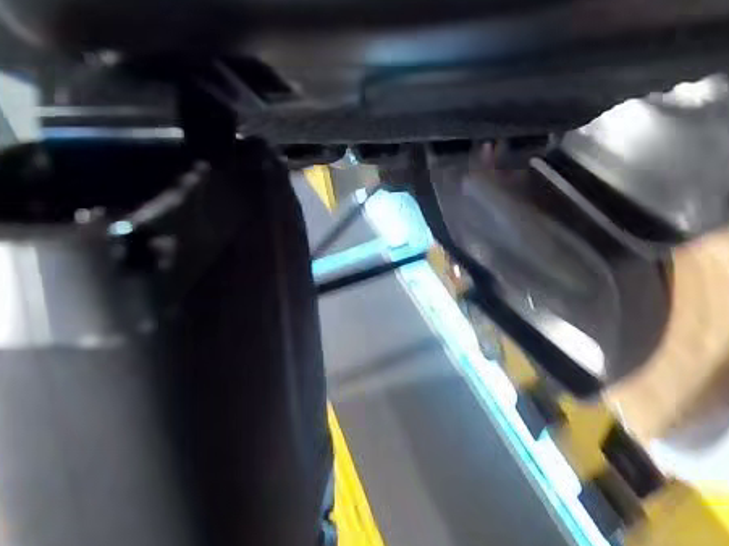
Input: Estimate depth: the point at (144, 92). I need it in centimeters. No need to be exact.
Output: Depth: 5 cm.
Input: Say the depth of the point at (240, 139). I need it in centimeters. No need to be exact.
Output: Roughly 6 cm.
Input: So how far away from us is the point at (686, 68) in this picture? I need it in centimeters. No need to be exact.
Output: I'd estimate 6 cm.
Input: Pick the farther one: the point at (259, 55) or the point at (316, 470).
Output: The point at (316, 470), by depth.
